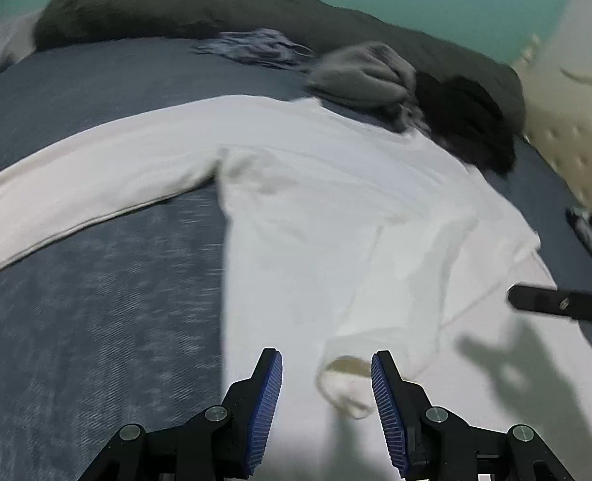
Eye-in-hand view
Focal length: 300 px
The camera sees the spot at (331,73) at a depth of 498 mm.
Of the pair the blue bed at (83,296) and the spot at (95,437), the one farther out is the blue bed at (83,296).
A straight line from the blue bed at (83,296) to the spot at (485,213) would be 494 mm long.
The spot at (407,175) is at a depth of 382 mm.
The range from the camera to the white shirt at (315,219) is 263 mm.
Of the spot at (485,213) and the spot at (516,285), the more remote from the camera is the spot at (485,213).
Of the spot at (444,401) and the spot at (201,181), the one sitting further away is the spot at (201,181).
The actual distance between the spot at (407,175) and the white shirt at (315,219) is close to 193 mm.
